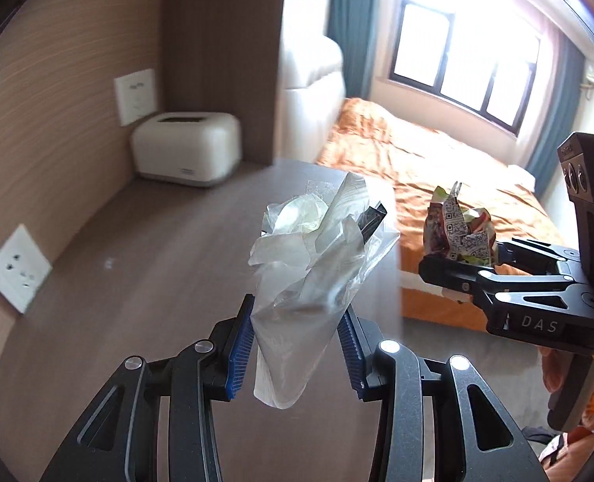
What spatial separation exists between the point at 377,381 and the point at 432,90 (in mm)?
2696

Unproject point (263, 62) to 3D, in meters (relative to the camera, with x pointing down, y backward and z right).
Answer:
(-0.265, -0.283, -0.049)

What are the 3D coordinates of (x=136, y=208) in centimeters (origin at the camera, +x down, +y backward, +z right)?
(-4.9, -29.8, -23.7)

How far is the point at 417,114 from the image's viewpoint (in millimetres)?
1916

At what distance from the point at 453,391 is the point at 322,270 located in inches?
2.61

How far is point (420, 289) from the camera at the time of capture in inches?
31.31

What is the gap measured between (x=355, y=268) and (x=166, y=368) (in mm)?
83

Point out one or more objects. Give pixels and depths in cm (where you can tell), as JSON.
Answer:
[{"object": "white tissue box", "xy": [187, 148], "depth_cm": 29.4}, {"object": "wrapper", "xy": [458, 229], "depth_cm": 13.4}, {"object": "crumpled clear plastic bag", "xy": [312, 264]}, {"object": "brown desk", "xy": [136, 256], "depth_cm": 24.0}]

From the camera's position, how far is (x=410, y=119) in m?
1.975

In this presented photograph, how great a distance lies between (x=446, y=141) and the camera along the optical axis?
1.640m

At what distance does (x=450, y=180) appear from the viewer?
1094mm

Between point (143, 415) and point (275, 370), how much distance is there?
2.58 inches

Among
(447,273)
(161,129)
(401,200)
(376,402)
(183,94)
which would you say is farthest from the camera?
(401,200)

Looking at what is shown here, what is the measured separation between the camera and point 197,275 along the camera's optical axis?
0.768 feet

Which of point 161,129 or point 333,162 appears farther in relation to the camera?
point 333,162

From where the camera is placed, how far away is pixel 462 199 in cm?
96.4

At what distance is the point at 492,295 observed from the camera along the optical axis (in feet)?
0.317

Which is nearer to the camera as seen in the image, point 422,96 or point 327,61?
point 327,61
